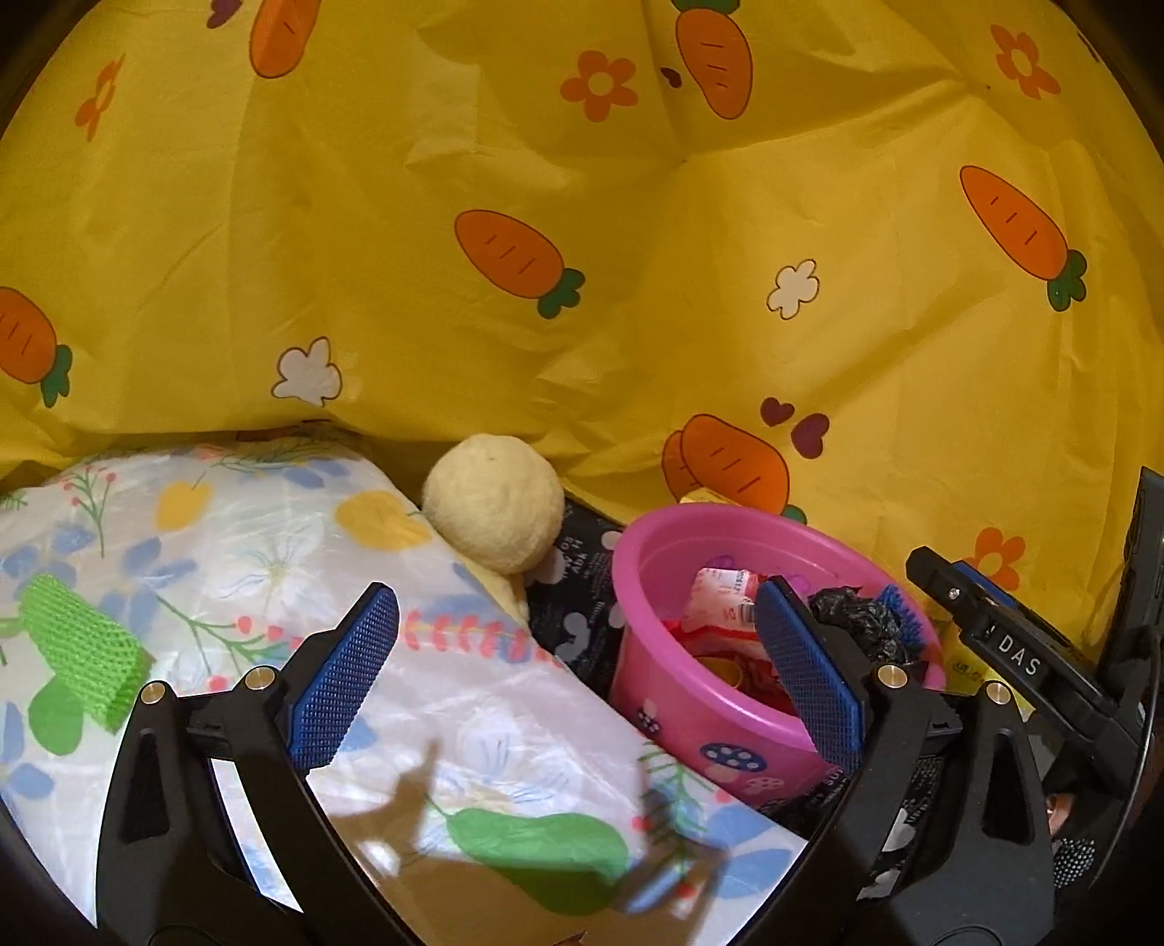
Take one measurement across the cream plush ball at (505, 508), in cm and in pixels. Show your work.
Physical size ≈ 13.5 cm
Endpoints: (443, 456), (550, 546)
Size in the image = √((550 − 443)² + (546 − 456)²) = 140 px
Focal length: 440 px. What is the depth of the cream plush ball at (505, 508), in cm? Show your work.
Distance from the camera = focal length × physical size / size in the image = 440 × 13.5 / 140 = 42.4 cm
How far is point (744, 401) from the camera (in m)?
0.433
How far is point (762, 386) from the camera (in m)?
0.417
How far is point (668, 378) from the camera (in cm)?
51.6
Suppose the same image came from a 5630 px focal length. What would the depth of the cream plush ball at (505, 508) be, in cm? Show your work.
Distance from the camera = focal length × physical size / size in the image = 5630 × 13.5 / 140 = 542.9 cm
